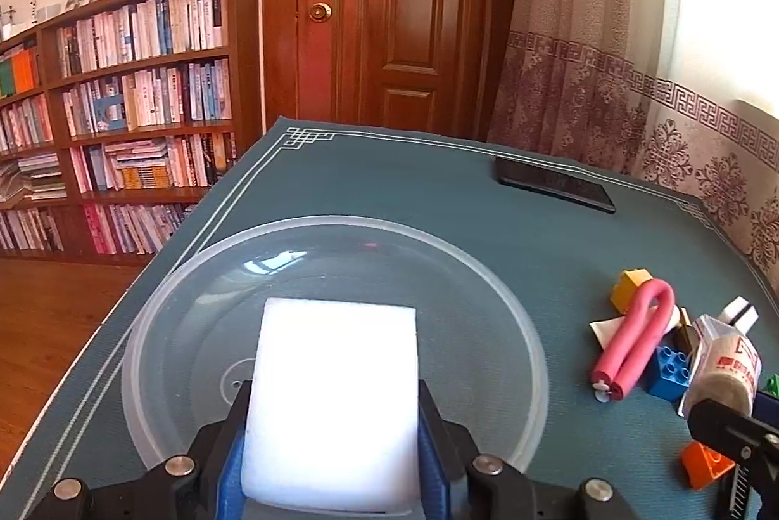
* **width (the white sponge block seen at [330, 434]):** 44 millimetres
